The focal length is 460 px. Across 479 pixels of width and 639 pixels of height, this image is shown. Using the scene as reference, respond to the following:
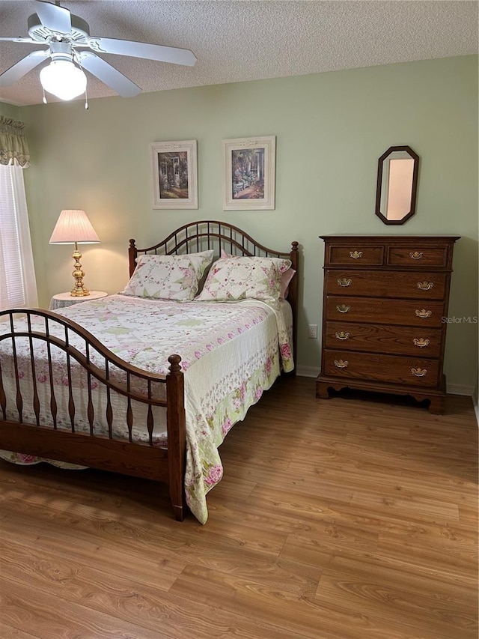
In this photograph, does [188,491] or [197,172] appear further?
[197,172]

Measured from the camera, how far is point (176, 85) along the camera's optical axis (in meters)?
3.85

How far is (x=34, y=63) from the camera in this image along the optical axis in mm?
2516

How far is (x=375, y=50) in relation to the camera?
306 cm

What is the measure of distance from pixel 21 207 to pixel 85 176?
2.38 feet

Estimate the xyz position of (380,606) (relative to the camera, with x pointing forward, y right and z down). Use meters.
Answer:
(1.62, 0.49, 1.00)

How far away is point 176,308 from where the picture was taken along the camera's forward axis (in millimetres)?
3342

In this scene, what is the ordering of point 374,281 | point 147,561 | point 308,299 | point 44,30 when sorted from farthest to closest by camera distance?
point 308,299
point 374,281
point 44,30
point 147,561

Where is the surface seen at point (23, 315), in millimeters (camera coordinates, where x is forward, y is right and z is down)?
(4281, -1998, -42)

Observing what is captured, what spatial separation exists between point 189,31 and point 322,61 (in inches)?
41.4

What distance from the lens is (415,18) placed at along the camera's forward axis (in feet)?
8.41

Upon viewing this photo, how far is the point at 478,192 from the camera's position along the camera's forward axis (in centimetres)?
328

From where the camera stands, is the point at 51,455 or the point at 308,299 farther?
the point at 308,299

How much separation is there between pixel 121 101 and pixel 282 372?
2.80 meters

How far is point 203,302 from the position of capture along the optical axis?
11.8 feet

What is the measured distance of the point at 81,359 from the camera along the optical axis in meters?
2.11

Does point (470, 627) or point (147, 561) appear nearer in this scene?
point (470, 627)

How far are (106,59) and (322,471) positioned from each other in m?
3.04

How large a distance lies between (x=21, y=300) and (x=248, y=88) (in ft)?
9.72

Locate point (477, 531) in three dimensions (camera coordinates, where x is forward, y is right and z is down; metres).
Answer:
(2.01, 1.03, 0.92)

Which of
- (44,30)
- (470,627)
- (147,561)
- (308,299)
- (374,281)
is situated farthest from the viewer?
(308,299)

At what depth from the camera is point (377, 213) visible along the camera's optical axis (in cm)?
355

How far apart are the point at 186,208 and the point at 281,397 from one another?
1.87 m
